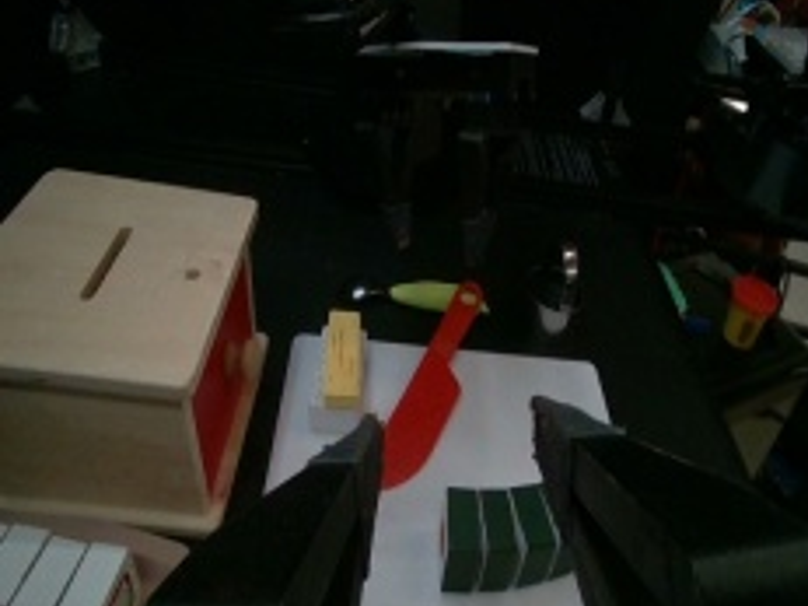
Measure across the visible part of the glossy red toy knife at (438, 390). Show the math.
Real size ≈ 3.9 cm
Opposite edges: (414, 378), (457, 400)
Apparent size = sqrt((457 - 414)^2 + (400 - 378)^2) = 48 px
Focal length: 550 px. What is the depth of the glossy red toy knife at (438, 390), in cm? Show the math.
Depth = focal length * real size / apparent size = 550 * 3.9 / 48 = 44.7 cm
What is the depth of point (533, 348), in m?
0.52
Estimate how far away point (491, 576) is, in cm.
35.9
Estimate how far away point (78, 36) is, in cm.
75.4
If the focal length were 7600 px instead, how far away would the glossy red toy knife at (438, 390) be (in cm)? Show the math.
Depth = focal length * real size / apparent size = 7600 * 3.9 / 48 = 617.5 cm
